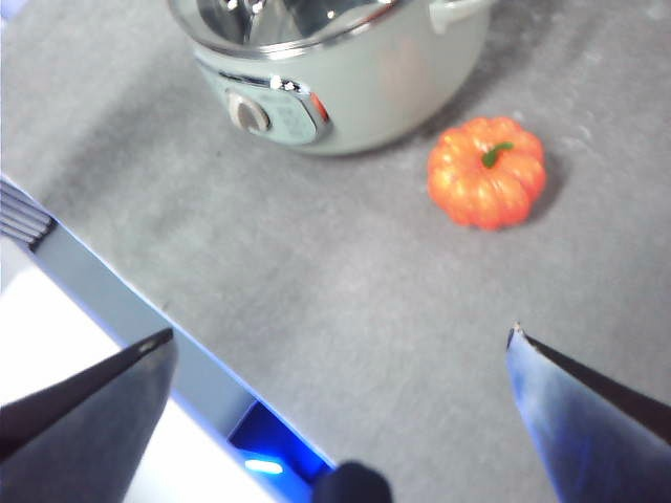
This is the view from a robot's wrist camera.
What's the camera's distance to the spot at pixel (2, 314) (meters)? 0.471
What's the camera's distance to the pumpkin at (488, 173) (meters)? 0.328
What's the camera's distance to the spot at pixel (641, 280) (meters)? 0.322
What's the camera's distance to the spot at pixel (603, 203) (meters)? 0.349
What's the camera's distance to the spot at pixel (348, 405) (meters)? 0.348
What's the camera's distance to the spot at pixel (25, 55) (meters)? 0.645
